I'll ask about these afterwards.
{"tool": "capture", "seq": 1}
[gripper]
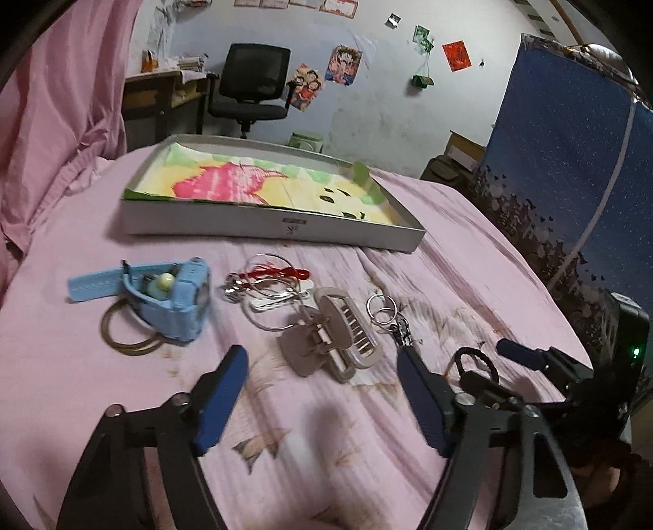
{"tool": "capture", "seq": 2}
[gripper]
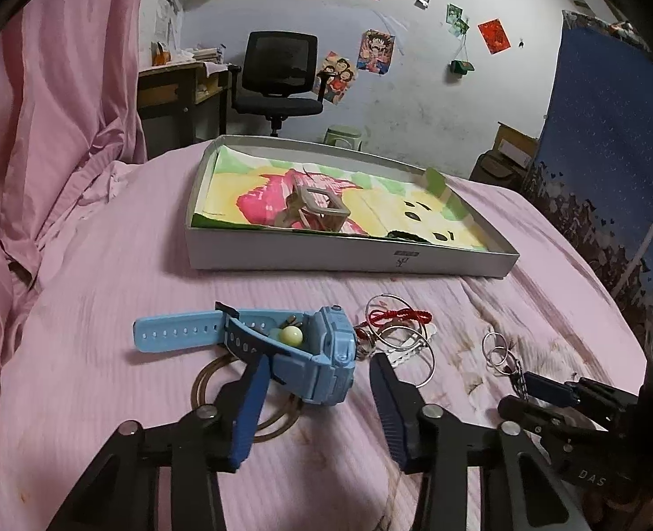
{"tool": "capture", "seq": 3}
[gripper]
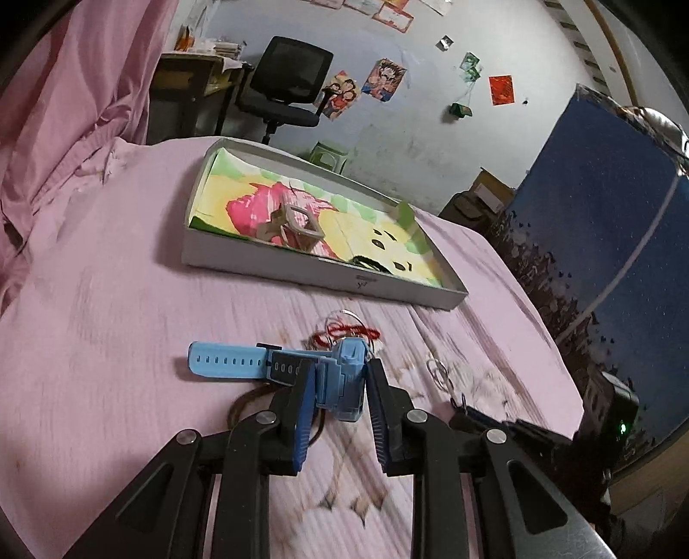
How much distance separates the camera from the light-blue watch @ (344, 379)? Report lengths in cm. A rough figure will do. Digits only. 12
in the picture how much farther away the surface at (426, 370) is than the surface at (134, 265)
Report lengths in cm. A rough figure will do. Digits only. 8
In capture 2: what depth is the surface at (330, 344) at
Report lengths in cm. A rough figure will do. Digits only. 11
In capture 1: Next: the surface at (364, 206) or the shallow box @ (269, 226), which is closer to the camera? shallow box @ (269, 226)
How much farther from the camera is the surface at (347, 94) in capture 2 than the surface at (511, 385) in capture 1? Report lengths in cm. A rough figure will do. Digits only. 161
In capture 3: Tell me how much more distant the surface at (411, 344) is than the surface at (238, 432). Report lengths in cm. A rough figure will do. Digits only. 19
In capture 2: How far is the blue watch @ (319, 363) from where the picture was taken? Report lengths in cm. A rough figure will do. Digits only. 10
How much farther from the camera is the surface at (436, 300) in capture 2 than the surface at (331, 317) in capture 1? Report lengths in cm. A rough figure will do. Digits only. 8
